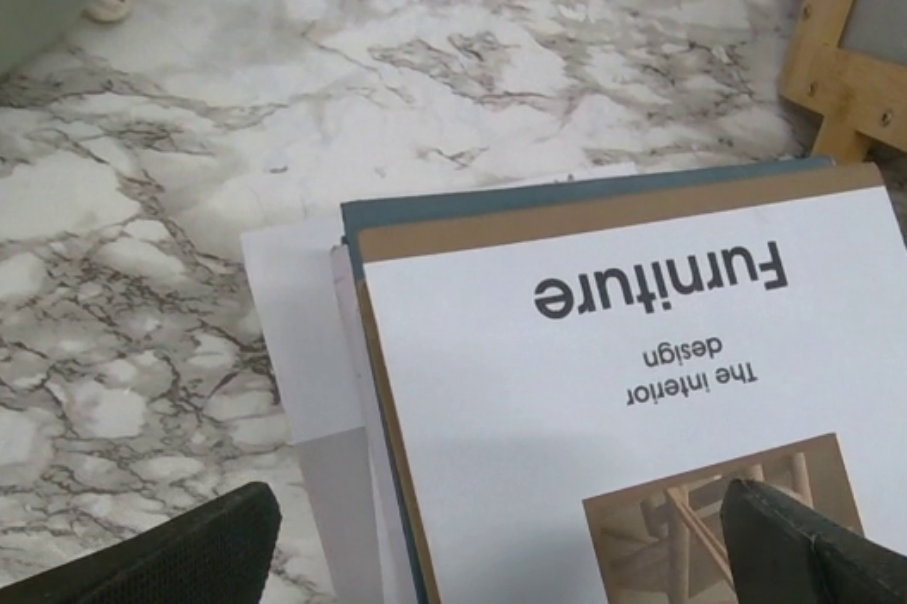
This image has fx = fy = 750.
- How far does the TCP still need to travel forward to reach the level of the top book at [637, 346] in centimetres?
- around 5.2 centimeters
- What's the lateral misalignment of the top book at [637, 346] relative to the jaws in centimetres?
- right: 3.4 centimeters
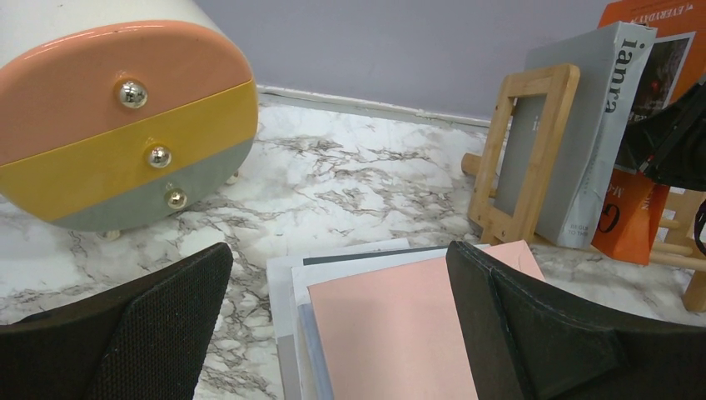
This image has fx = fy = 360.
- How far does the TCP still need to travel forward to reach the level of the orange book at [675, 68] in centimetres?
- around 22.5 centimeters
- What's the lateral misalignment of the pink cover at [410, 339] relative to the jaws in centimetres?
- right: 3.7 centimeters
